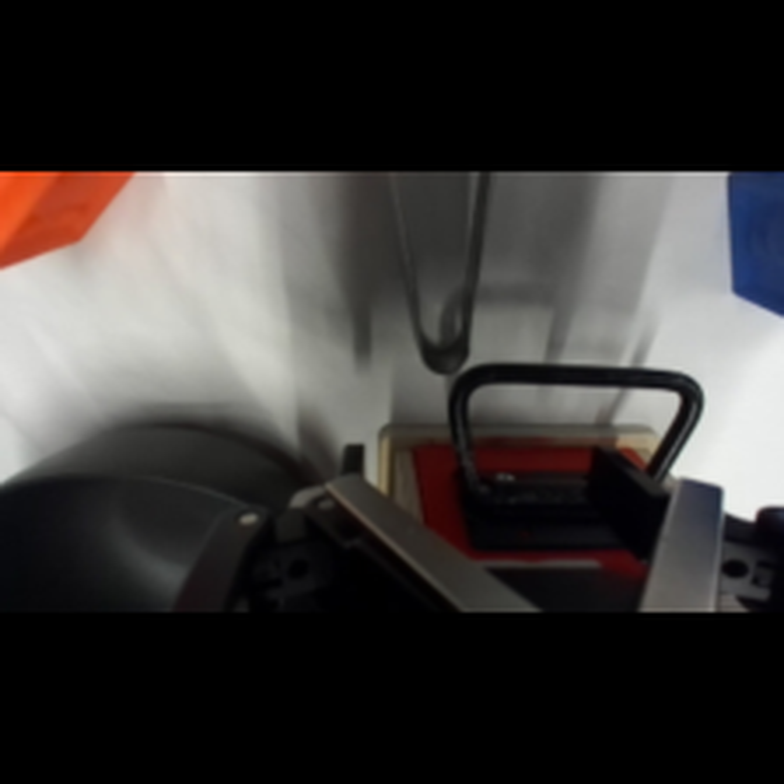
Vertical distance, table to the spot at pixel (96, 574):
18 mm
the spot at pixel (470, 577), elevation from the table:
140 mm
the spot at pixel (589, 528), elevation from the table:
62 mm
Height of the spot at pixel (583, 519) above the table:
58 mm
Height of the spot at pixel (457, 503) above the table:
49 mm
